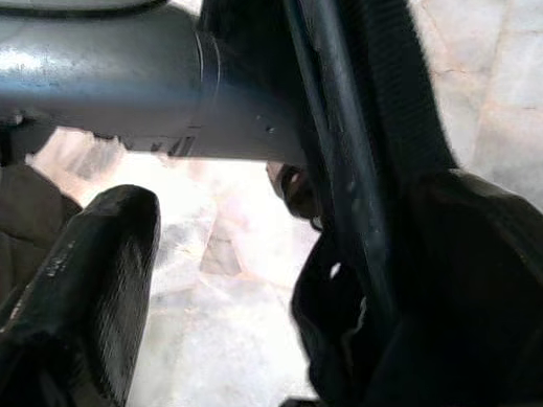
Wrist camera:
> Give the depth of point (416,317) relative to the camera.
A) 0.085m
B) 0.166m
A) 0.085m
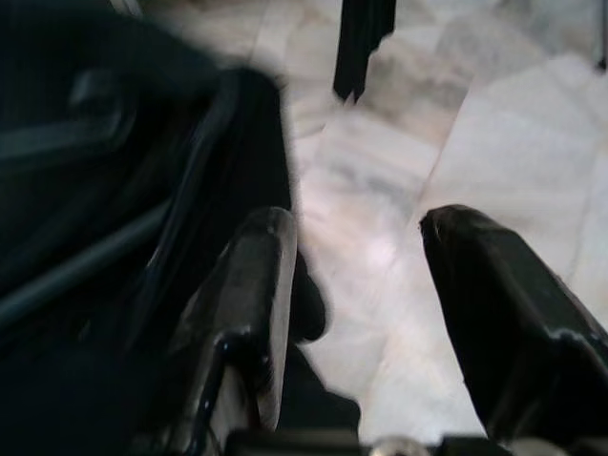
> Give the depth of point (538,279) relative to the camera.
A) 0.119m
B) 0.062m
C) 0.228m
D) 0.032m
B) 0.062m
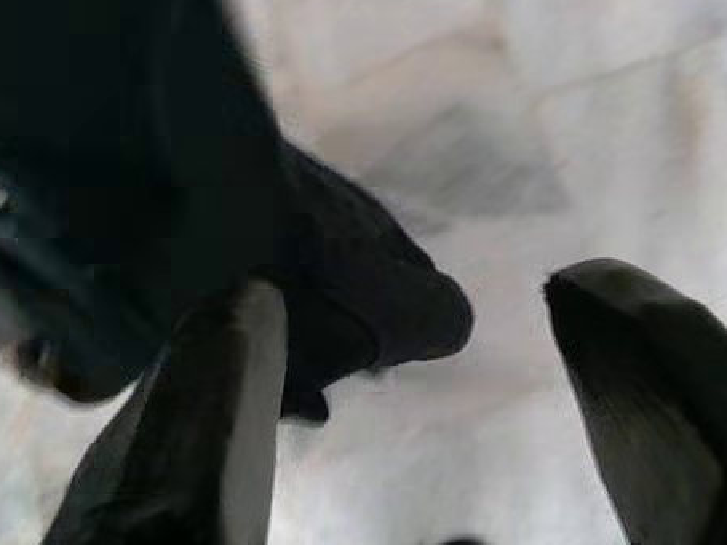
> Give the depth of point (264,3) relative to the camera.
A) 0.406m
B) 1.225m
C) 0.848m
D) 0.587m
C) 0.848m
